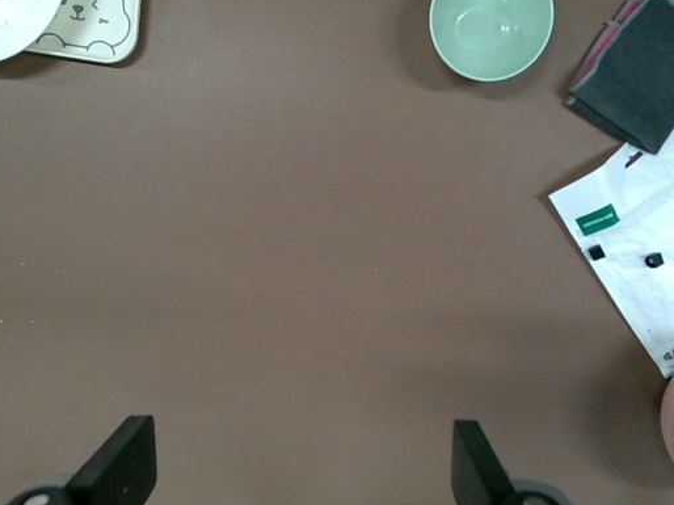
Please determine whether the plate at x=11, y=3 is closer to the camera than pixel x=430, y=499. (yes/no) yes
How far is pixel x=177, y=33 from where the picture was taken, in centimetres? roughly 54.6 cm
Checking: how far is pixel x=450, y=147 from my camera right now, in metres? roughly 0.554 m
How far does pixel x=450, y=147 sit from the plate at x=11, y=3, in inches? roughly 19.7 in
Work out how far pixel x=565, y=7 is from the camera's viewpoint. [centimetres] roughly 52.5 cm
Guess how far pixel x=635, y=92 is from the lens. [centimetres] roughly 52.2 cm
